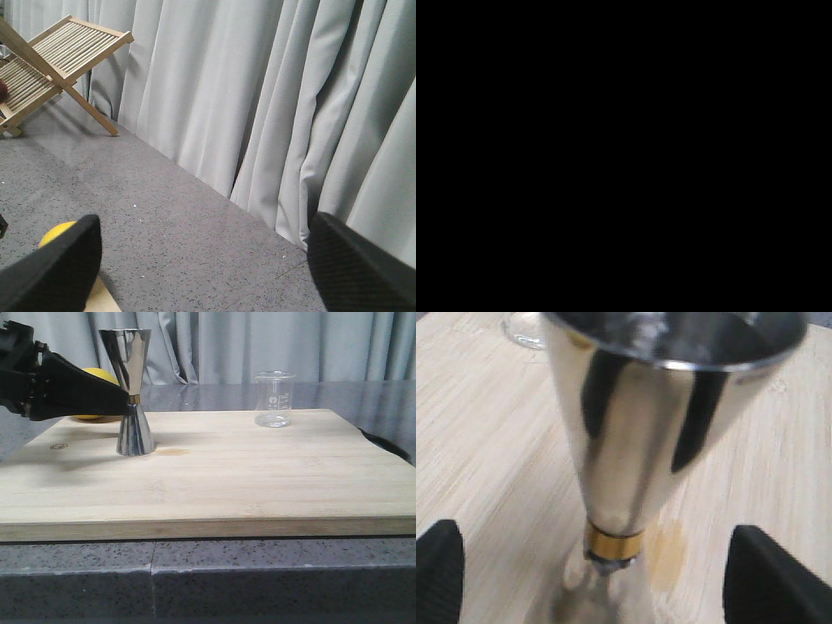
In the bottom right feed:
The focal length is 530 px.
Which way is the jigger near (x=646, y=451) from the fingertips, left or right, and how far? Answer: Probably 0.9 centimetres to the right.
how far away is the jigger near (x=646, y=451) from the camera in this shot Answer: Looks like 9.4 centimetres.
